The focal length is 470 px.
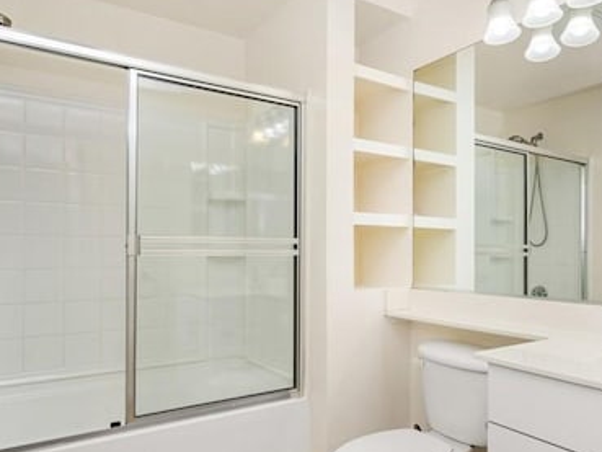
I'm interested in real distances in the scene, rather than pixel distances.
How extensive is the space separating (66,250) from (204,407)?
1164 mm

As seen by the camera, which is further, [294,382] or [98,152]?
[98,152]

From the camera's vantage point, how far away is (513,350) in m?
1.34

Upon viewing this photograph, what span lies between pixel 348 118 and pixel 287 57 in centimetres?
55

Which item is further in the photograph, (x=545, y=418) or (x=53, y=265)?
(x=53, y=265)

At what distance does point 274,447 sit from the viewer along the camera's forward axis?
84.3 inches

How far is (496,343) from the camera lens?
1850 mm

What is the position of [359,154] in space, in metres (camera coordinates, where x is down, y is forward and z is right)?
(-0.36, 2.42, 0.31)

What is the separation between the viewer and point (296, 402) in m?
2.20

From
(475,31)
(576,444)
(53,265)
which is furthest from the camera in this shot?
(53,265)

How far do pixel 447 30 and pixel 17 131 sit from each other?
216cm

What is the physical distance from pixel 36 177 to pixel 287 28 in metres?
1.48

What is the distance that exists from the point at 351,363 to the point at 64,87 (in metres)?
2.01

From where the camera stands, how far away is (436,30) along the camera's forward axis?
2.28 metres

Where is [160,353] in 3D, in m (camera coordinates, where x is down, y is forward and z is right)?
(0.59, 2.24, -0.62)

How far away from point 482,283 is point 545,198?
0.47 m

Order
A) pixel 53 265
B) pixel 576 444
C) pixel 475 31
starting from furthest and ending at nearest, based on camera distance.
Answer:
pixel 53 265 → pixel 475 31 → pixel 576 444

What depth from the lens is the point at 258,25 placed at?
110 inches

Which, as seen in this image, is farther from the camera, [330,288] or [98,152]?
[98,152]

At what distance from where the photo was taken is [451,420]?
1740mm

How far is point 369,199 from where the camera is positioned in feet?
8.36

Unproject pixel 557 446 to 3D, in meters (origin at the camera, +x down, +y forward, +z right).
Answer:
(0.57, 1.11, 0.66)

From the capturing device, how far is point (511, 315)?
5.93ft
